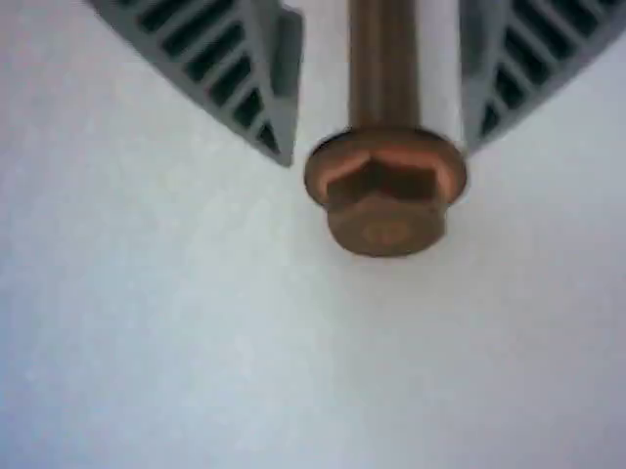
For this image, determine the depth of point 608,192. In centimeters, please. 14.2 centimeters
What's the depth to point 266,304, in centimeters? 16.2 centimeters
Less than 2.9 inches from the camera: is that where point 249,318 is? no
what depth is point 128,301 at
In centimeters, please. 16.3 centimeters
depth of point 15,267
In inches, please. 6.3 inches
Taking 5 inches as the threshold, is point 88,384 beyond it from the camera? yes
